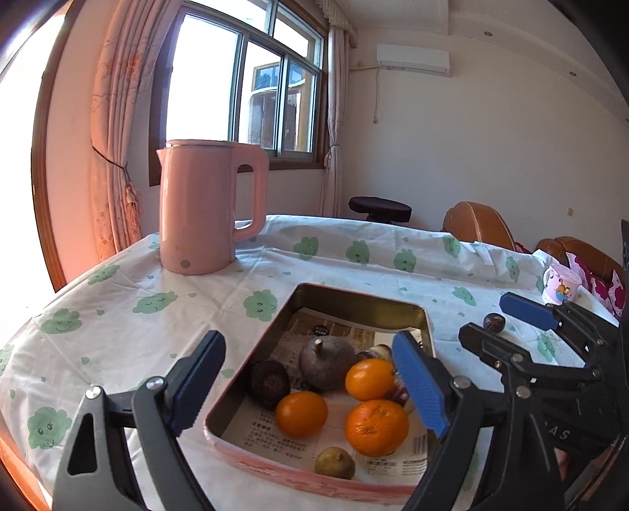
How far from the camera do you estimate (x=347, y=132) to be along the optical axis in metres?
2.303

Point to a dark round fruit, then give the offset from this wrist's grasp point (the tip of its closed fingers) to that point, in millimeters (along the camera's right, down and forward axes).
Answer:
(493, 322), offset (262, 40, 129)

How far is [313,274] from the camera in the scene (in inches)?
15.08

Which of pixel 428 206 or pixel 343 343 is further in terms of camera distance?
pixel 428 206

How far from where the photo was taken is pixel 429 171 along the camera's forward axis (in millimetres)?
2100

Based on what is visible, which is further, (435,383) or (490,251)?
(490,251)

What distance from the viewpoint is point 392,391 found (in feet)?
0.527

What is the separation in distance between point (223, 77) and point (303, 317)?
4.980 ft

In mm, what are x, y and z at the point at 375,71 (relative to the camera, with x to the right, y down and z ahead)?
(735, -2152, 1885)

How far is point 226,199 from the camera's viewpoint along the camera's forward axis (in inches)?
14.00

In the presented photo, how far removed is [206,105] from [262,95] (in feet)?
1.861

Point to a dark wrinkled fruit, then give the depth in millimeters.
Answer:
(269,379), 170 millimeters

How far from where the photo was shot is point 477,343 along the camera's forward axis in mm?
112

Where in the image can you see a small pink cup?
[560, 283]

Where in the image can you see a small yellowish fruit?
(333, 462)

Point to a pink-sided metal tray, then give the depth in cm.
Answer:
(355, 296), 26.3 cm

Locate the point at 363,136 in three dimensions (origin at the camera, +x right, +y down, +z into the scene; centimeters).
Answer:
(59.4, -142.5, 225.8)

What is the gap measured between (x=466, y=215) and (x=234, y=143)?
1.572 m

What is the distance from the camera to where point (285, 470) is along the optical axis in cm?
9.4

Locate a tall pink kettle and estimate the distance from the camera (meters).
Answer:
(205, 212), 0.339 meters

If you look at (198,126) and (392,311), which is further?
(198,126)

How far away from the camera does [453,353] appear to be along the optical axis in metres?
0.233

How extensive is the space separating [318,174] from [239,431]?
7.672 ft
